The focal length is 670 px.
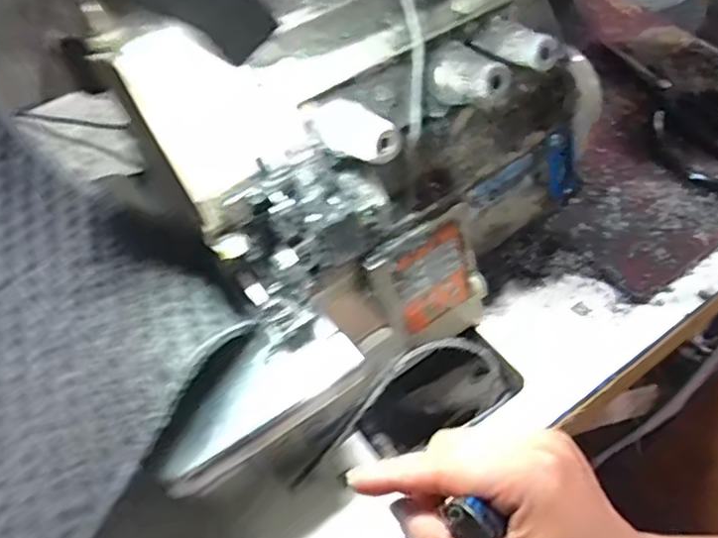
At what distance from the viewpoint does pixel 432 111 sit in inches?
13.89

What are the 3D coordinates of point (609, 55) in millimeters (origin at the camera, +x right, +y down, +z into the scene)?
(231, -196, 613)

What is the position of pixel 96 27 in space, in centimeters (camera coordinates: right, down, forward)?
(-10.8, -10.0, 30.4)

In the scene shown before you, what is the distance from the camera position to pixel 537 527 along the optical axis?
0.23 metres

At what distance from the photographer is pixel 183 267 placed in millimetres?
372

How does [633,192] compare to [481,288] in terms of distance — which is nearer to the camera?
[481,288]

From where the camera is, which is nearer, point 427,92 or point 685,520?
point 427,92

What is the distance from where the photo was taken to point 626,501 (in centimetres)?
73.9

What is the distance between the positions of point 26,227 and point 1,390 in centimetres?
10.4

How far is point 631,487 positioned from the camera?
28.94 inches

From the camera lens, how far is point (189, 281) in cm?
36.2

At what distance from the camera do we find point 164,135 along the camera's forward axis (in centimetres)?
29.6

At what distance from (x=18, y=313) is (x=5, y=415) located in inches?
2.37

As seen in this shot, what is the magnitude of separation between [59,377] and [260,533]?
15.5 cm

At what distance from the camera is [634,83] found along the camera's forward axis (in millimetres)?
598

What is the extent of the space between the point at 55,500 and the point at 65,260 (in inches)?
5.62

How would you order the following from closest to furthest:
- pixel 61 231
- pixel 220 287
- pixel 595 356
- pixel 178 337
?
pixel 178 337, pixel 220 287, pixel 61 231, pixel 595 356

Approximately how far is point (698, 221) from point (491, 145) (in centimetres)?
20.1

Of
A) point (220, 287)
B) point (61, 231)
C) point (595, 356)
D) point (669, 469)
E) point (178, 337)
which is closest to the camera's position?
point (178, 337)

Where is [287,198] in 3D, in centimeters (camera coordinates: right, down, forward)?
(-3.3, -3.3, 33.0)

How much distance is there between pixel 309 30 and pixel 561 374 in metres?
0.33

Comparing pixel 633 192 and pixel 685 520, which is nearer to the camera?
pixel 633 192

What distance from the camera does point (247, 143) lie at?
31.5 centimetres
